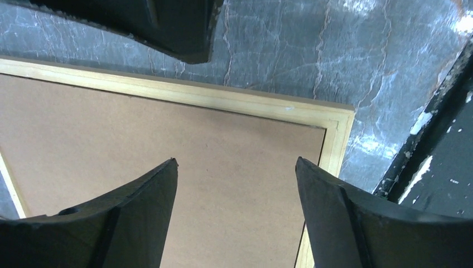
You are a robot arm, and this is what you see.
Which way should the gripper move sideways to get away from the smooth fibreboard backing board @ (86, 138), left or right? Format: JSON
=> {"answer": "right"}
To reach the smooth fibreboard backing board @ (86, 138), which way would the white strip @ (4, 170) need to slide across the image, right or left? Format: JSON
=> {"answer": "right"}
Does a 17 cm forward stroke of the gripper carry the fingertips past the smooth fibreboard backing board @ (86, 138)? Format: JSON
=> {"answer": true}
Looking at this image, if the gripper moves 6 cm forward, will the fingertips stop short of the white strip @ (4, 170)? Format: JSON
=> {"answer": true}
